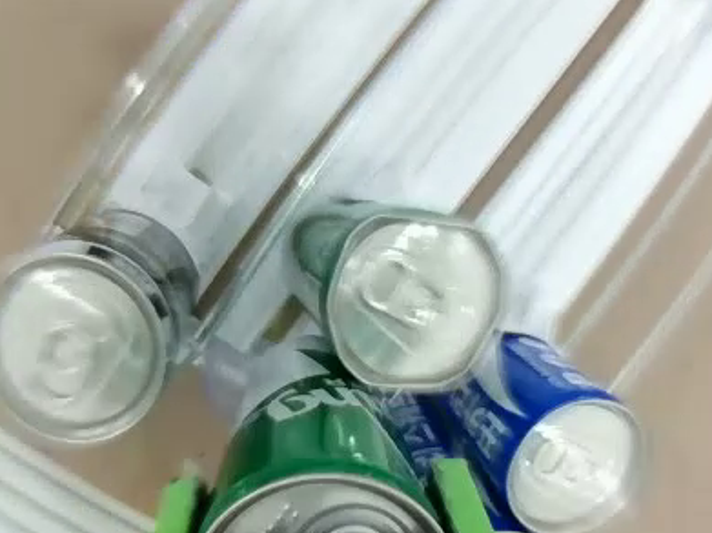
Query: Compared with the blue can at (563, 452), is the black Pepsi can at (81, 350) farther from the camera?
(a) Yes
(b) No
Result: (b) No
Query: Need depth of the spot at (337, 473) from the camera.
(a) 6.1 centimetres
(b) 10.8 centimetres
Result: (b) 10.8 centimetres
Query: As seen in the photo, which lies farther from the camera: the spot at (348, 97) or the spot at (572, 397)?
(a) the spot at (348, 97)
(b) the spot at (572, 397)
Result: (a) the spot at (348, 97)
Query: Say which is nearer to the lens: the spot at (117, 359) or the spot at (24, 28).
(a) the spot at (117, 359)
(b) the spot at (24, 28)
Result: (a) the spot at (117, 359)
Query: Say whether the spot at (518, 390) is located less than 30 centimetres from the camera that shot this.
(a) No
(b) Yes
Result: (b) Yes
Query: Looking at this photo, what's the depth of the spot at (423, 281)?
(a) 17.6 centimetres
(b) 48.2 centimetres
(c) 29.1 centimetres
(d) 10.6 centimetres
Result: (a) 17.6 centimetres
